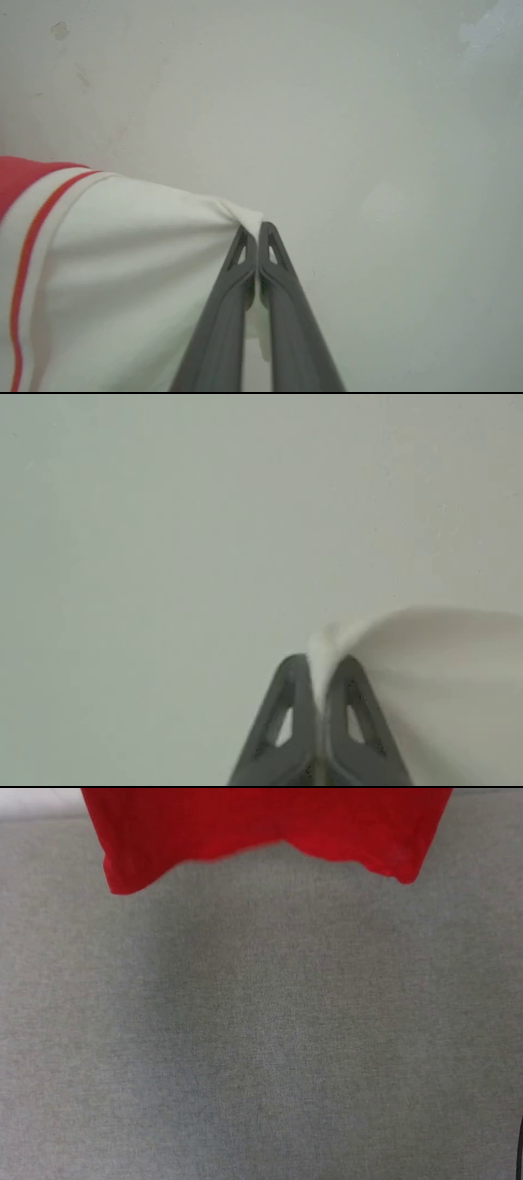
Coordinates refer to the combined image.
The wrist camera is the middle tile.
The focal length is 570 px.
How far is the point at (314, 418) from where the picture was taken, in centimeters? The camera is 32.4 cm from the point at (314, 418).
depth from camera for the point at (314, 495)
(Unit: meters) 0.323 m.
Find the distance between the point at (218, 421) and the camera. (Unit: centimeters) Maybe 33.0 cm.
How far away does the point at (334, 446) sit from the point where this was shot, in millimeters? 323 mm from the camera.
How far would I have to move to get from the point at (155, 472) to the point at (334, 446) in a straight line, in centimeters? approx 10.3 cm
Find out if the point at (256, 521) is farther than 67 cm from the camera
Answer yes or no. no
